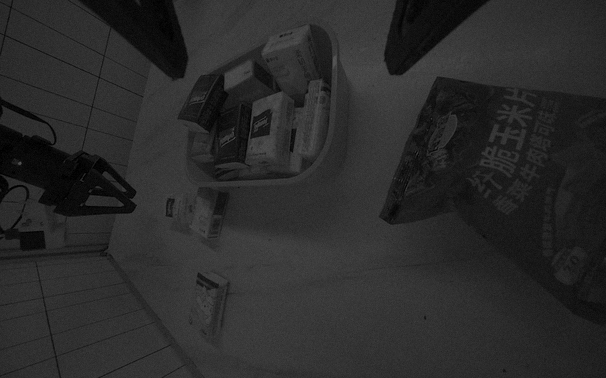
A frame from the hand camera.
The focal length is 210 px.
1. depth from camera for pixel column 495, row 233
About 13.3 centimeters.
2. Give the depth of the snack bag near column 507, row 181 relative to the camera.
About 11.9 centimeters.
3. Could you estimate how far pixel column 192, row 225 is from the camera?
About 35.0 centimeters.
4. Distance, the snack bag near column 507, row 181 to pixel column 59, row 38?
About 89.3 centimeters.
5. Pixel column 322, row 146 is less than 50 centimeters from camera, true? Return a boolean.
True
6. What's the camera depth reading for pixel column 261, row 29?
About 36.3 centimeters.
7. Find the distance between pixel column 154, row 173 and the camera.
About 53.1 centimeters.
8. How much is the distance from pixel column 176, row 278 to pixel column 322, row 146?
About 38.2 centimeters.
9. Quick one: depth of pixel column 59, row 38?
About 53.5 centimeters.
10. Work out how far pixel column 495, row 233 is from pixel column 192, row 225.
About 36.5 centimeters.
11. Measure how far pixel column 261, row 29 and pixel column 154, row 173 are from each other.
About 40.2 centimeters.
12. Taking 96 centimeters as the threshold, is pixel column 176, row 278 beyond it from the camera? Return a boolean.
False
